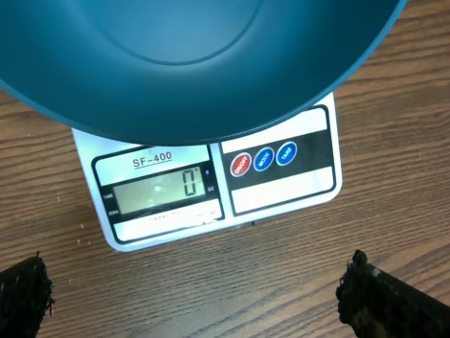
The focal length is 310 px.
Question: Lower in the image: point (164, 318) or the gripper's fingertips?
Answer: point (164, 318)

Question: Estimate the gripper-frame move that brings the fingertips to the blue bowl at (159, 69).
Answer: 2.3 cm to the left, 4.5 cm up and 10.6 cm forward

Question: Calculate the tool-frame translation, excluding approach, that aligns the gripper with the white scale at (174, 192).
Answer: 1.6 cm to the left and 2.4 cm down

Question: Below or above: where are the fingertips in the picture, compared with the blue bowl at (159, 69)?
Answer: below

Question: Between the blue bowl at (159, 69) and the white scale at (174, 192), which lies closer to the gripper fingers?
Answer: white scale

